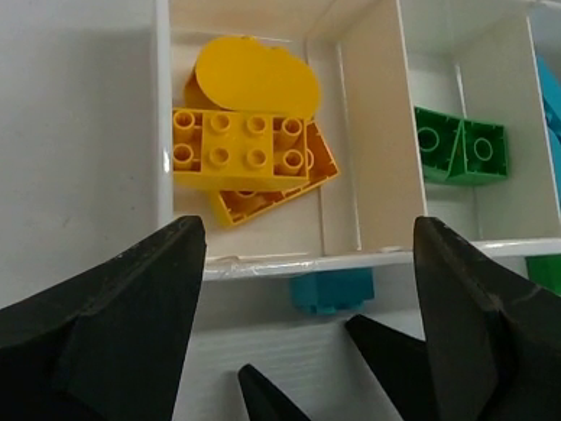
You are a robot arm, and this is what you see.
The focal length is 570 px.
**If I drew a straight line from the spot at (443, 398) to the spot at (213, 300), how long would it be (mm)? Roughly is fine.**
179 mm

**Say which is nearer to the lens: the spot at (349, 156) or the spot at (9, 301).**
the spot at (9, 301)

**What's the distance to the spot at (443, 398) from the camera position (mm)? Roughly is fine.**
114 mm

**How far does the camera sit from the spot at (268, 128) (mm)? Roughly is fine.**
255 mm

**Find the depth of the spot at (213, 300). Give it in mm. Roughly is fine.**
281 mm

